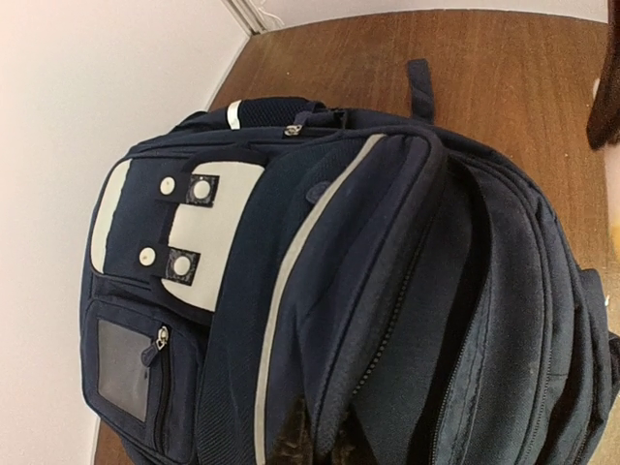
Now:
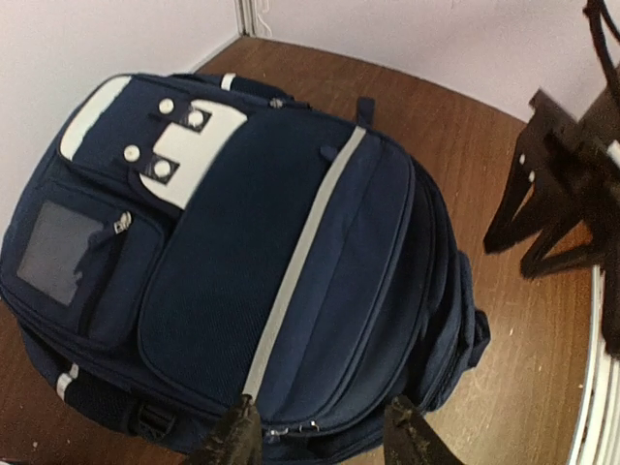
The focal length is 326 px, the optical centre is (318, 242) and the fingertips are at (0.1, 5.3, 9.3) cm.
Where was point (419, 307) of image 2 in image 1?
[535, 396]
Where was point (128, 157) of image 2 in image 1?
[145, 263]
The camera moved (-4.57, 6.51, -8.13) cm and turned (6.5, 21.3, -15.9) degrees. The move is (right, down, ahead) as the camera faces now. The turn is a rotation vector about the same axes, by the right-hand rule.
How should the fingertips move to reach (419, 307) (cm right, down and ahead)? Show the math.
In image 1: (535, 396)
Lens distortion: too large to triangulate
Estimated depth ~ 22.5 cm
Right of the camera ~ 7.4 cm
Down from the camera ~ 4.7 cm
From the fingertips = (right, down, depth) - fingertips = (7.4, 4.7, 22.5) - (0.1, 5.3, 9.3) = (7.3, -0.6, 13.2) cm
Is that point where the fingertips would close? no
